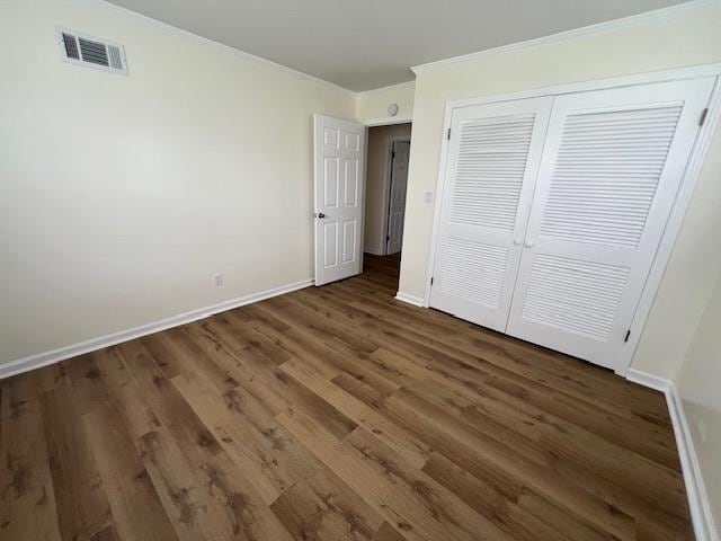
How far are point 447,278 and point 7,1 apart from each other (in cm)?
361

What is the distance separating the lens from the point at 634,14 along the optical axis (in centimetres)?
177

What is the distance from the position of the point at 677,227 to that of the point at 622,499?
167 centimetres

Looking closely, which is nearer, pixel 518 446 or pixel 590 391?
pixel 518 446

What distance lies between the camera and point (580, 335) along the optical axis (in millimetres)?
2297

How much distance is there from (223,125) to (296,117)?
2.79ft

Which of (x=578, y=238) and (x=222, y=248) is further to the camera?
(x=222, y=248)

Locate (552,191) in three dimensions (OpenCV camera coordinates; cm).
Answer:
(150, -62, 223)

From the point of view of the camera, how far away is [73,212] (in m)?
2.01

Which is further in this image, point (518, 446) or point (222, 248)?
point (222, 248)

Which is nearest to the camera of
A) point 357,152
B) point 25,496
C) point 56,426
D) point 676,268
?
point 25,496

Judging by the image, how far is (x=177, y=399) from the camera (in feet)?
5.81

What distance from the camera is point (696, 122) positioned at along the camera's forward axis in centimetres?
172

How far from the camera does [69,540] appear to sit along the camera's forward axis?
1076 mm

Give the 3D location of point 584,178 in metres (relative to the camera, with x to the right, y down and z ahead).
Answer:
(1.63, -0.67, 2.09)

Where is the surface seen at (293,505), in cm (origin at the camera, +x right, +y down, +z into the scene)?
(-29, 101, 122)

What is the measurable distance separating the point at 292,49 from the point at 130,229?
2036mm

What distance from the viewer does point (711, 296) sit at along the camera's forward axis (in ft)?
5.84

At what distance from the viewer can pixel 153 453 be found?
1427 mm

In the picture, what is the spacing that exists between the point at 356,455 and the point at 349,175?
3.10 m

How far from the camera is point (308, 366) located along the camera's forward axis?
2131 mm

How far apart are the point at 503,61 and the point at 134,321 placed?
3739mm

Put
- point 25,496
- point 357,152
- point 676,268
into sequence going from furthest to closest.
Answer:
point 357,152 > point 676,268 > point 25,496
